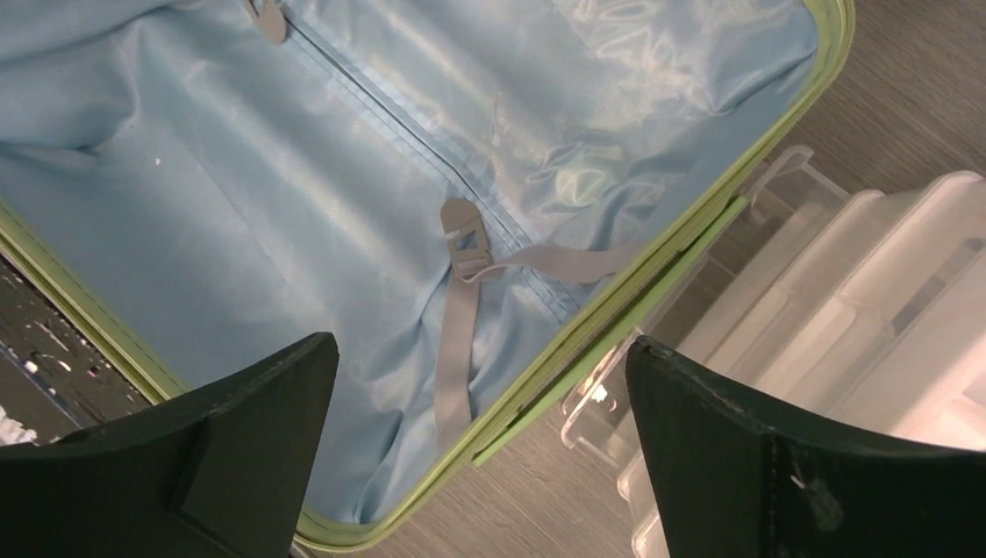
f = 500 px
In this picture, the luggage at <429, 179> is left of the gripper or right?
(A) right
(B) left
(B) left
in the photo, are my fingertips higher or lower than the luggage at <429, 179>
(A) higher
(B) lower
(B) lower
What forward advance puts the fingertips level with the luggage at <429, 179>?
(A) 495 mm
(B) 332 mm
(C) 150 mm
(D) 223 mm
(D) 223 mm
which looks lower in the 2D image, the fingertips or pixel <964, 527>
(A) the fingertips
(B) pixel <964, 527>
(B) pixel <964, 527>
